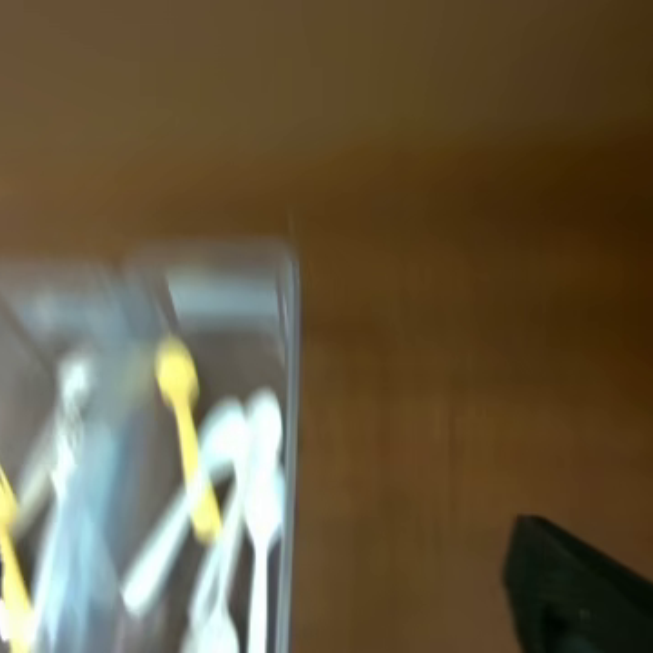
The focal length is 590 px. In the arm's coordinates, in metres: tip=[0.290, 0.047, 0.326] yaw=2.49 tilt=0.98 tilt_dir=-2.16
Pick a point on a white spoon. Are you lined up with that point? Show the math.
White spoon: pixel (225, 425)
Where the gripper would land if lowered vertically: (299, 647)
Offset right in the image ≈ -0.051 m
Offset up in the image ≈ 0.151 m
Image right, in the arm's axes = (cos(yaw), sin(yaw)) = (cos(2.49), sin(2.49)) = (-0.795, 0.606)
Image up, in the arm's axes = (-sin(yaw), cos(yaw)) = (-0.606, -0.795)
Move = offset right × image right + offset up × image up = -0.051 × (-0.795, 0.606) + 0.151 × (-0.606, -0.795) = (-0.051, -0.151) m
Goal = tip + move = (0.290, 0.047) + (-0.051, -0.151) = (0.239, -0.104) m
Length of the move = √((-0.051)² + (-0.151)²) = 0.159 m
Lined up (within 0.02 m)? 0.159 ≥ 0.02, so no
